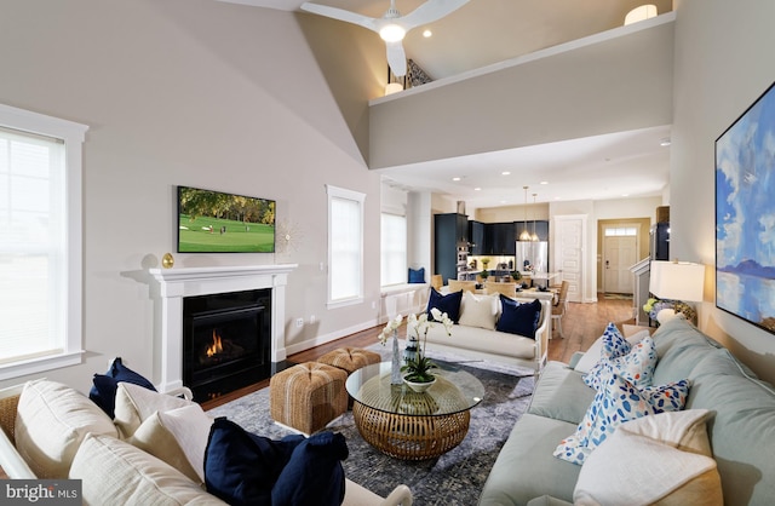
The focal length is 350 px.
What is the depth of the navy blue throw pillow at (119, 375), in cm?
160.2
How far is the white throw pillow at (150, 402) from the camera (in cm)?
142.5
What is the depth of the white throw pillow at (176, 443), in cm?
123.0
